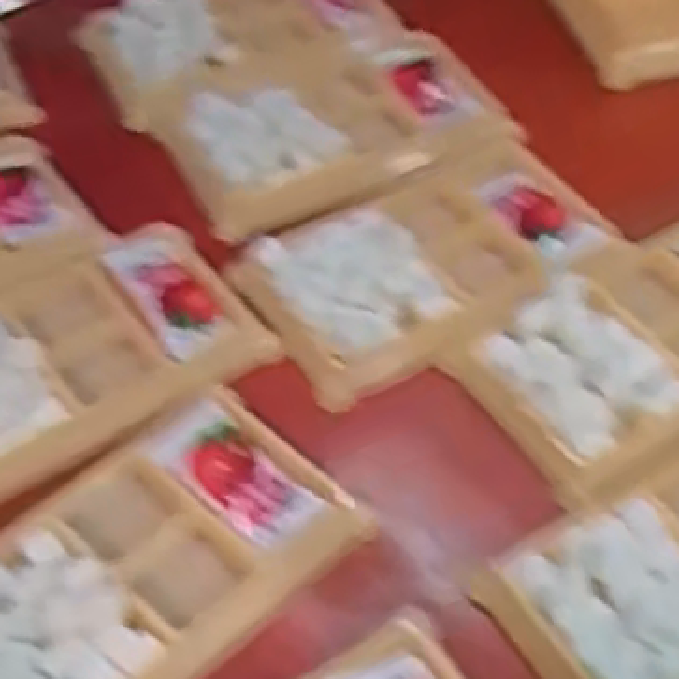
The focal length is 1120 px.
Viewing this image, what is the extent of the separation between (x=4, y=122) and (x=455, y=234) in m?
0.21

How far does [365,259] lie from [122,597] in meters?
0.16

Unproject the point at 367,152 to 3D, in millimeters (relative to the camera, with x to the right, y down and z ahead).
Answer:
(12, -77, 467)

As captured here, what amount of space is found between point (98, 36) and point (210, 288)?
180 mm

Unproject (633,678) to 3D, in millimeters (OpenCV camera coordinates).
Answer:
(83, 95, 306)

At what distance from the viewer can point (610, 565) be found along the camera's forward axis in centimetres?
32.7

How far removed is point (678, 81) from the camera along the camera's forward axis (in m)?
0.52

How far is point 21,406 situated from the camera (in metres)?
0.38

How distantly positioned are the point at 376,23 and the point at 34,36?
0.17 meters

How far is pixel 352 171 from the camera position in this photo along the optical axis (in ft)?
1.51

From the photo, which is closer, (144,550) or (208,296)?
(144,550)

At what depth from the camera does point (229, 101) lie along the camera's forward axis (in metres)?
0.50

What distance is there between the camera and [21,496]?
1.206 ft

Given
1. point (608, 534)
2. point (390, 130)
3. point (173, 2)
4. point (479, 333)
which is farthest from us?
point (173, 2)

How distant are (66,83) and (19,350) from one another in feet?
0.61

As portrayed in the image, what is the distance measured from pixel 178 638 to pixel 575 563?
11.9cm

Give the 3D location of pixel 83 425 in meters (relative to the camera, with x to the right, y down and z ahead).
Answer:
(-0.085, 0.029, 0.381)

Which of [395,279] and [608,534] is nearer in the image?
[608,534]

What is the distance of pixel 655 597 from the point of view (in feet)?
1.05

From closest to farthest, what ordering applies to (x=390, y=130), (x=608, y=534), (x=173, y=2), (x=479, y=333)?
(x=608, y=534) < (x=479, y=333) < (x=390, y=130) < (x=173, y=2)

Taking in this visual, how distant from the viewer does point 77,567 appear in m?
0.34

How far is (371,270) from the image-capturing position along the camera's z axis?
1.384 ft

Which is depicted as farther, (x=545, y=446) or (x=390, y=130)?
(x=390, y=130)
